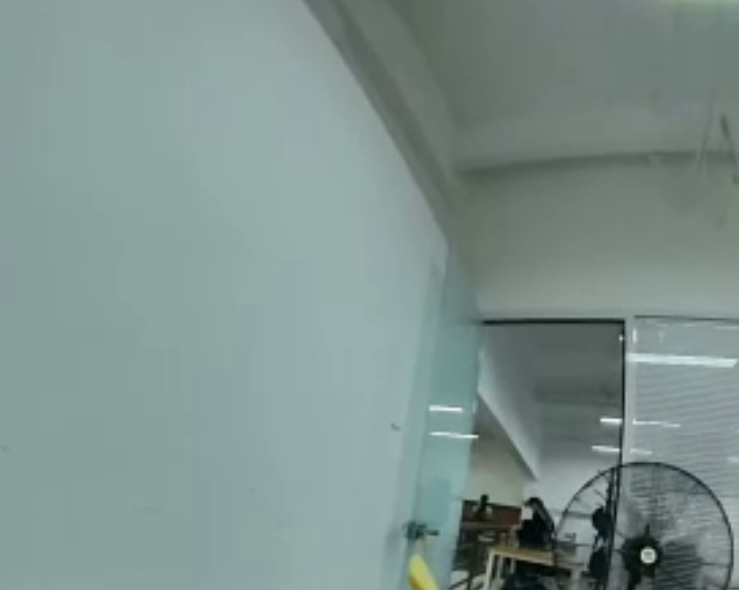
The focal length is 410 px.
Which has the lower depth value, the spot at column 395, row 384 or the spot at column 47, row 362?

The closer one is the spot at column 47, row 362.

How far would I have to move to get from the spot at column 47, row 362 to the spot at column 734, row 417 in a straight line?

Looks like 10.6 ft.

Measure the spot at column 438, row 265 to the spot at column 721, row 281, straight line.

I get 6.6 ft.

